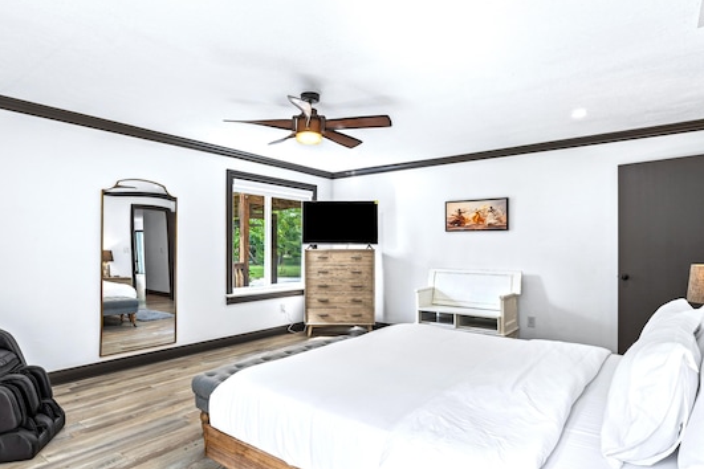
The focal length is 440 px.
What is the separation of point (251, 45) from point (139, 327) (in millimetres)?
3179

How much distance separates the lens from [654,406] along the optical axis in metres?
1.43

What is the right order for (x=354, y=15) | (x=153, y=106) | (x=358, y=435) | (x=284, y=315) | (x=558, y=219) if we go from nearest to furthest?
(x=358, y=435) → (x=354, y=15) → (x=153, y=106) → (x=558, y=219) → (x=284, y=315)

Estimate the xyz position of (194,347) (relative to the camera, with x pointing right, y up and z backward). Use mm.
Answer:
(-1761, -1261, -4832)

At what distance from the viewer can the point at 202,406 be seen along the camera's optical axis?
2366 mm

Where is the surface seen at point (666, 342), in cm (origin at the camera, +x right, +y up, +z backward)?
(113, -39, -163)

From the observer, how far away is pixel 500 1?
213cm

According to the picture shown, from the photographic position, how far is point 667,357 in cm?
150

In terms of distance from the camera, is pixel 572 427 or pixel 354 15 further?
pixel 354 15

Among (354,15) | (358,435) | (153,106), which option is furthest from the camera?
(153,106)

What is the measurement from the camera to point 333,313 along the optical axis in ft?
19.2

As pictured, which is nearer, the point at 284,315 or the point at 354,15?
the point at 354,15

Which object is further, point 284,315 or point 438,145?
point 284,315

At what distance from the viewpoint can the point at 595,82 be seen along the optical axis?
3226 mm

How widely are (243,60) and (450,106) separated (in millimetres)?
1787

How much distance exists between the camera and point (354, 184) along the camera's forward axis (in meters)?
6.60

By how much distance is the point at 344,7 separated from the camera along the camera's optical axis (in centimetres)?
213

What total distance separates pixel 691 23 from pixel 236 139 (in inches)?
152

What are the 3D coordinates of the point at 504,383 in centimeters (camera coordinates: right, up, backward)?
(70, -68, -204)

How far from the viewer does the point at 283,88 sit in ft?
10.4

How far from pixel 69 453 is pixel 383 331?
2.15 meters

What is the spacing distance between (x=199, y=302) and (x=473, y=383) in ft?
12.0

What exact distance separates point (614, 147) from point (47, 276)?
18.2 feet
